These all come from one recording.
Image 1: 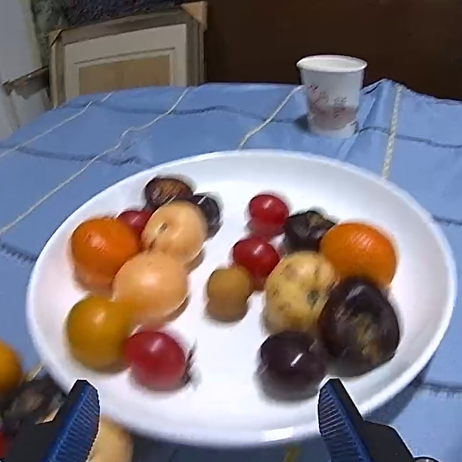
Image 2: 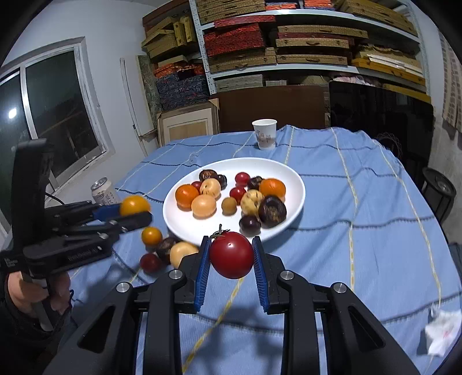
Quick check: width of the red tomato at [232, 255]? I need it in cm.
Best guess: 3.0 centimeters.
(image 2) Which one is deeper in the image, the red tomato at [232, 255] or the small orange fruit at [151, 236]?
The small orange fruit is further away.
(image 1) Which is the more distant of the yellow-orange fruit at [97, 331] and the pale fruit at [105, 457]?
The yellow-orange fruit is the more distant one.
